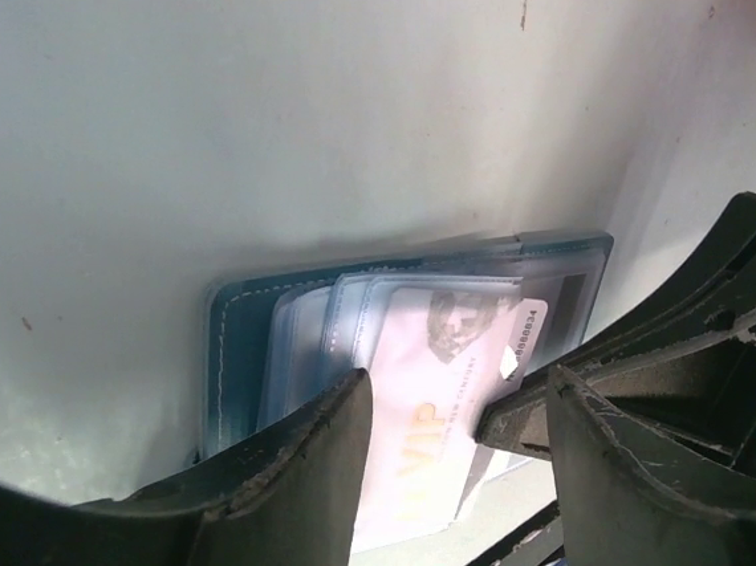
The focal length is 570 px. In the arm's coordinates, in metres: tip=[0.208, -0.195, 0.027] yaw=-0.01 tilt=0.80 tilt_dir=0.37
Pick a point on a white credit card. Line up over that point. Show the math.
White credit card: pixel (447, 328)
Going straight down, the gripper lands at: (422, 355)
Offset right in the picture: about 0.010 m
Offset up in the picture: about 0.005 m
Picture right, in the arm's axes = (cos(yaw), sin(yaw)) = (cos(-0.01), sin(-0.01)) = (1.000, -0.010)
Picture up, in the arm's axes = (-sin(yaw), cos(yaw)) = (0.010, 1.000)
Move = offset right * picture right + offset up * picture up = 0.010 * (1.000, -0.010) + 0.005 * (0.010, 1.000) = (0.010, 0.005) m
New position = tip + move = (0.208, -0.195) + (0.010, 0.005) = (0.218, -0.190) m
Distance to move = sqrt(0.010^2 + 0.005^2) = 0.011 m
Lined up before the move (within 0.02 m)? 0.011 < 0.02, so yes
